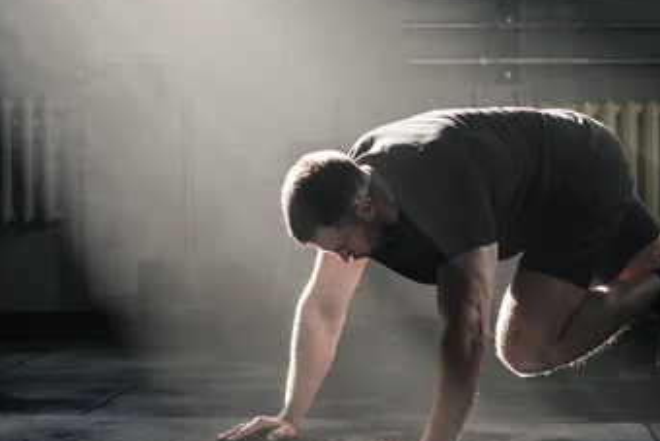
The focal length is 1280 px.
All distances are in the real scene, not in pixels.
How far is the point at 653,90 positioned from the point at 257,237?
1.91 meters

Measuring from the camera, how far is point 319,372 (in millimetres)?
2962

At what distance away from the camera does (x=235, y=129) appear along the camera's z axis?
5.89m

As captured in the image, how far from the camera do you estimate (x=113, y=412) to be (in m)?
3.55

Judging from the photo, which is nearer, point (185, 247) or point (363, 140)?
point (363, 140)

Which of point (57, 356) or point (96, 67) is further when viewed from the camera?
point (96, 67)

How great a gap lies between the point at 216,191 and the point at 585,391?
247 centimetres

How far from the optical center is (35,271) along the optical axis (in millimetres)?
6076

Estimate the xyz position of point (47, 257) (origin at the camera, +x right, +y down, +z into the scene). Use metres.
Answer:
(-1.33, 0.17, 6.07)

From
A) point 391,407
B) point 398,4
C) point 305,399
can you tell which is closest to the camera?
point 305,399

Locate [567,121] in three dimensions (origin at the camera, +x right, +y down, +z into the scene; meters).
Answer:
(0.54, -0.22, 2.88)

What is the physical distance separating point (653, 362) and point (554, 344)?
68.5 inches

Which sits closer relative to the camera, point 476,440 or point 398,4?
point 476,440

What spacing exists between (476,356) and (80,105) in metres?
3.93

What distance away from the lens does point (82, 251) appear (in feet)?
19.8

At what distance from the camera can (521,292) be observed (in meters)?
2.90

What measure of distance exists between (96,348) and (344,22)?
6.15 ft

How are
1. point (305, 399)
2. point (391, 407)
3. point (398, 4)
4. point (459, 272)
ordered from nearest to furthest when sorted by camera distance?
point (459, 272) → point (305, 399) → point (391, 407) → point (398, 4)

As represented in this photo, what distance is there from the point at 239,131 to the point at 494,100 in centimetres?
117

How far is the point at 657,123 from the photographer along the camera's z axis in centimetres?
552

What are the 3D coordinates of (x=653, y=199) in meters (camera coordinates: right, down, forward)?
(1.42, -0.09, 5.55)

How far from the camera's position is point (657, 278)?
9.84ft

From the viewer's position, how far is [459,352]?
2.41 m
